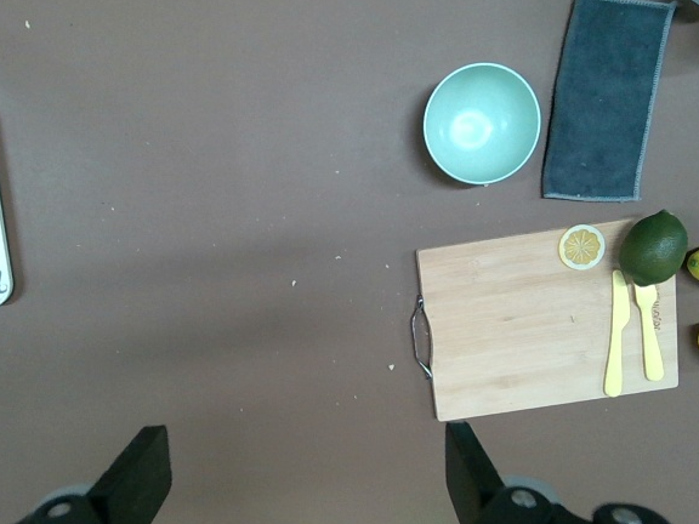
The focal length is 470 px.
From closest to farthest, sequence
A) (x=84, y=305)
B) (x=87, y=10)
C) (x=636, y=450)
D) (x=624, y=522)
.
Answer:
(x=624, y=522)
(x=87, y=10)
(x=84, y=305)
(x=636, y=450)

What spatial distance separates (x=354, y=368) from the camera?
626 mm

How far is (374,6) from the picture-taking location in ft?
1.806

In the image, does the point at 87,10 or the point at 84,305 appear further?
the point at 84,305

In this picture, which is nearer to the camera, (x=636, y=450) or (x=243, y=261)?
(x=243, y=261)

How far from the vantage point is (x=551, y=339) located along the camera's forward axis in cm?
61.4

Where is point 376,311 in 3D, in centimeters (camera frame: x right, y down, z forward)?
(3.5, 6.4, 61.3)

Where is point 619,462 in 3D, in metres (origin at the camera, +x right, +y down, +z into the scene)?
(0.375, 0.280, 0.656)

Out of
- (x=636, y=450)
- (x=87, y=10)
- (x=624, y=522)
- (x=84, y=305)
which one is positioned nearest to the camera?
(x=624, y=522)

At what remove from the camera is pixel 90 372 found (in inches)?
24.40

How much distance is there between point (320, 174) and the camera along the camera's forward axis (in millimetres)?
582

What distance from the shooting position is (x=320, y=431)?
2.102 ft

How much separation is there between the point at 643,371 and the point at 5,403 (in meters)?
0.860

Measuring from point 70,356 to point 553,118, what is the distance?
0.691m

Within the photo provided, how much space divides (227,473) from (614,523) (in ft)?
2.114

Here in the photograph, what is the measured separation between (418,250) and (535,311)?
17.3 centimetres

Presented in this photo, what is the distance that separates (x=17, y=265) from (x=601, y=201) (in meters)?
0.752

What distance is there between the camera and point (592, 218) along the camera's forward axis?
1.968 ft

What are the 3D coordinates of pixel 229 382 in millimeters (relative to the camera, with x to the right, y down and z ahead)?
(-160, 162, 626)

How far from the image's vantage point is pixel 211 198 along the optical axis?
0.584 meters

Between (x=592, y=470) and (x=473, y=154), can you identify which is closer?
(x=473, y=154)

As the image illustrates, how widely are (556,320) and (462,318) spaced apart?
0.399ft

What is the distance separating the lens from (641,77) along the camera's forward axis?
22.29 inches
